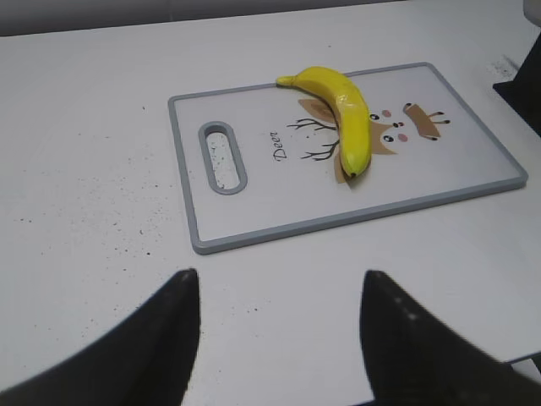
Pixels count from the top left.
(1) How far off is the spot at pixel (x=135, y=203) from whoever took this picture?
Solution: approx. 16.7 inches
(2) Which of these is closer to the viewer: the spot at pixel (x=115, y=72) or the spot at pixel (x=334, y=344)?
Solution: the spot at pixel (x=334, y=344)
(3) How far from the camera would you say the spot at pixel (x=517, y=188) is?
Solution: approx. 18.0 inches
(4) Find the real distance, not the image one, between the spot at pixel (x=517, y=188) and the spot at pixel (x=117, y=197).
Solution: approx. 16.8 inches
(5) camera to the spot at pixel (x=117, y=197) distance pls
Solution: approx. 16.8 inches
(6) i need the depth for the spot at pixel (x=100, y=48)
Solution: approx. 23.1 inches
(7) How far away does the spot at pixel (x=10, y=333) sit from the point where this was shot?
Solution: approx. 13.3 inches
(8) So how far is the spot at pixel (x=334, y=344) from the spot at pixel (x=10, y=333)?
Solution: approx. 10.4 inches
